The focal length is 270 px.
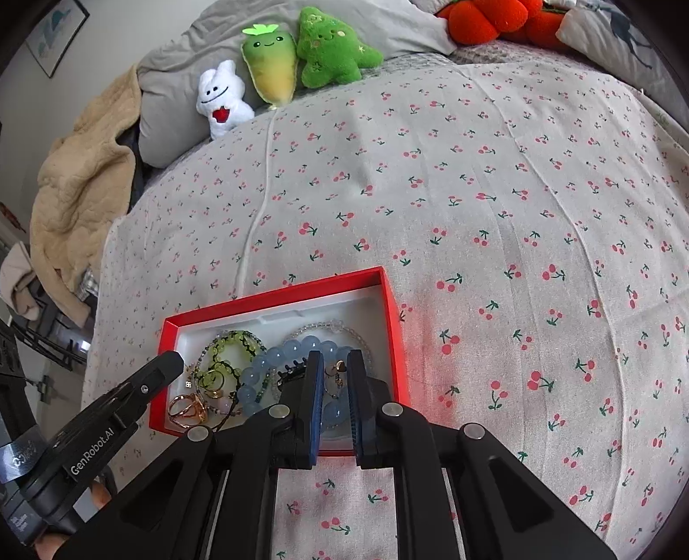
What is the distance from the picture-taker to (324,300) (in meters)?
0.158

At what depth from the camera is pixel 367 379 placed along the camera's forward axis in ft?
0.317

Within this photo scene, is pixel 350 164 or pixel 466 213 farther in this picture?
pixel 350 164

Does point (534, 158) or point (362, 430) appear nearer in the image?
point (362, 430)

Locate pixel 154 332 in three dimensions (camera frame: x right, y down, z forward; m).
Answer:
(-0.238, 0.063, 0.266)

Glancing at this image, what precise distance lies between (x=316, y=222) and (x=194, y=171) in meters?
0.302

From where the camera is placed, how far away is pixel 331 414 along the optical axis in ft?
0.405

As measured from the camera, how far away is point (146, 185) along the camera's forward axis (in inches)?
27.84

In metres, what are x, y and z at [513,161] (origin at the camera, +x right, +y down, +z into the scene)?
(0.168, -0.119, 0.207)

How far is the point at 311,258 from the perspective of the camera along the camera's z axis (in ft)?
0.742

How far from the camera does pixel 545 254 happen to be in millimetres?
152

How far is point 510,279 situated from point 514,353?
51 mm

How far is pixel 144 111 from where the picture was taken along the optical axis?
0.512 metres

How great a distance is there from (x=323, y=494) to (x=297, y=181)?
0.997 feet

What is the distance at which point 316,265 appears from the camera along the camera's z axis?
0.728 feet

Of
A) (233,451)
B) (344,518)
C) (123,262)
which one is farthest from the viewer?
(123,262)

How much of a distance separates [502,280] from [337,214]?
146 millimetres

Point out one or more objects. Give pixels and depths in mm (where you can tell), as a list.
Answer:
- pale blue bead bracelet (274, 367)
- red box (394, 319): 133 mm
